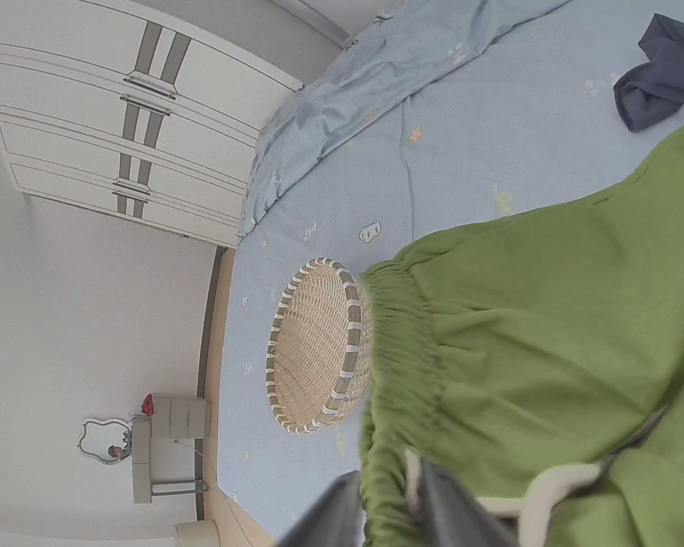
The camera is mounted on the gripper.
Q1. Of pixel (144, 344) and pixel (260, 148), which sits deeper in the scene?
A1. pixel (144, 344)

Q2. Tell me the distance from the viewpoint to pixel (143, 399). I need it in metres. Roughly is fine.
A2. 2.4m

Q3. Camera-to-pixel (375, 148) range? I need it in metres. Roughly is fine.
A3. 0.6m

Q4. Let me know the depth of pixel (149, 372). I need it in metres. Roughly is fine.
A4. 2.5m

